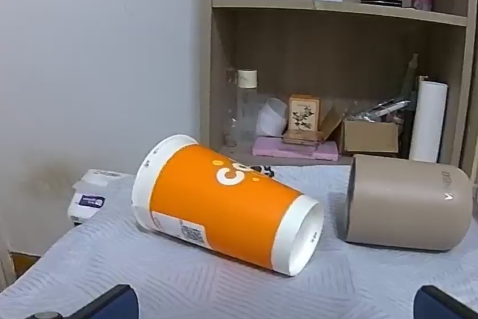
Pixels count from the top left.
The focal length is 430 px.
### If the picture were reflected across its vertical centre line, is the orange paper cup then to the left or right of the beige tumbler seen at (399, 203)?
right

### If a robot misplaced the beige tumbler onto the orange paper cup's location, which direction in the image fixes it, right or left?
right

